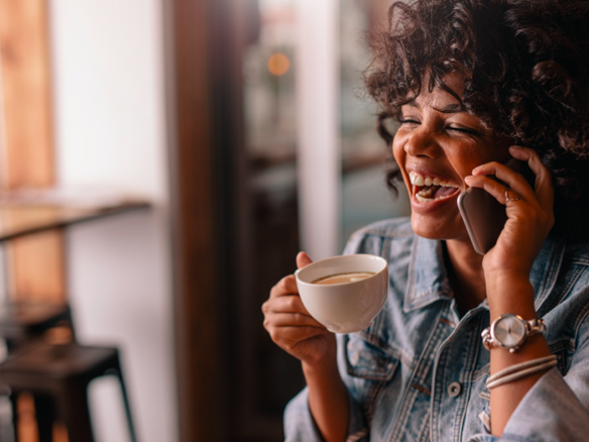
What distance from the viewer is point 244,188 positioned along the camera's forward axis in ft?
7.71

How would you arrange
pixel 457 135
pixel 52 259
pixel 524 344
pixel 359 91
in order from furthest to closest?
pixel 52 259
pixel 359 91
pixel 457 135
pixel 524 344

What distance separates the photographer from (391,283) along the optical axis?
42.5 inches

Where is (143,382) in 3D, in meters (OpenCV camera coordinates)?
(-0.57, 0.61, 2.24)

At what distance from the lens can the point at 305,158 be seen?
247 cm

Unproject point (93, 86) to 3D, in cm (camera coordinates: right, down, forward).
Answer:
(-74, -50, 219)

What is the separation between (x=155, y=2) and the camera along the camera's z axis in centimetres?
204

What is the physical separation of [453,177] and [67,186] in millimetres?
1748

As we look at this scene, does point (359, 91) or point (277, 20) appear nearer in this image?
point (359, 91)

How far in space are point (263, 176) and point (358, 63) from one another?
1.96 ft

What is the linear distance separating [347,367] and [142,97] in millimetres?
1408

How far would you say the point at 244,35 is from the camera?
235cm

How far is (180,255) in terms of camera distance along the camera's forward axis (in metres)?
2.18

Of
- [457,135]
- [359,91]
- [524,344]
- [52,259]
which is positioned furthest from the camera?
[52,259]

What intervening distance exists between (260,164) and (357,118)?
1.45 ft

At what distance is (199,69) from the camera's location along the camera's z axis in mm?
2202

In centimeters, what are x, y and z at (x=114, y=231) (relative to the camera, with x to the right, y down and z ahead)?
(-66, 4, 218)

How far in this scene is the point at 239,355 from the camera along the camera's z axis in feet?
8.02

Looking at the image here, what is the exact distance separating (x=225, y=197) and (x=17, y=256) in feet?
2.71

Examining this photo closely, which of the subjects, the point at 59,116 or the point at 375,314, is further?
the point at 59,116

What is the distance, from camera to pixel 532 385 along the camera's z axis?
74cm

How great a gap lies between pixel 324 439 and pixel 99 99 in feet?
5.29
